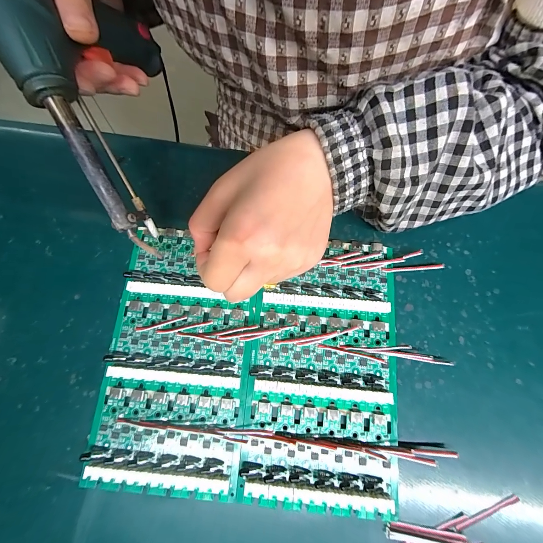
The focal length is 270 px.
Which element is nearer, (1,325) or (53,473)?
(53,473)

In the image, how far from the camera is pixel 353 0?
0.14 metres

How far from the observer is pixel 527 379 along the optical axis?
190 mm

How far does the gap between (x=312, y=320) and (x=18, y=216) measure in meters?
0.27

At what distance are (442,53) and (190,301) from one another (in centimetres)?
24.0

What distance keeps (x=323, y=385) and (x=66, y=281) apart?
0.726ft

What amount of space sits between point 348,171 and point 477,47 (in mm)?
116

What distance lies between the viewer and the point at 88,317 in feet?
0.70

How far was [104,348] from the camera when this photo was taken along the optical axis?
206mm

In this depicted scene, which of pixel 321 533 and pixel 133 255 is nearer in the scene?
pixel 321 533

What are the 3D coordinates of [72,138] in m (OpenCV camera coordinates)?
(-0.123, -0.082, 0.165)

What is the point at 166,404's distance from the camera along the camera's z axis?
193 millimetres

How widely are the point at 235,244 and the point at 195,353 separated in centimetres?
9.8

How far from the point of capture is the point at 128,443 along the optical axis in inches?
7.31

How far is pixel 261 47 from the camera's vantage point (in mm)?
172

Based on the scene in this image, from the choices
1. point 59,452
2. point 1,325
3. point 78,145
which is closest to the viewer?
point 78,145

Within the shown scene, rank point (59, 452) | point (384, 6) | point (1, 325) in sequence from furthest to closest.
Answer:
point (1, 325) > point (59, 452) > point (384, 6)

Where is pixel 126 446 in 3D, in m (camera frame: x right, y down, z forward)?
(-0.100, 0.121, 0.185)

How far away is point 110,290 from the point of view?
8.64 inches

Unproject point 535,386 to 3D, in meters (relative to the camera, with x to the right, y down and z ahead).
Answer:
(0.185, 0.081, 0.188)

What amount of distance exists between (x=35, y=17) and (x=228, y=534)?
32.5 centimetres

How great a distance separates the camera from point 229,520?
6.89 inches

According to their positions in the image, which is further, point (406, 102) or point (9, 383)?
point (9, 383)
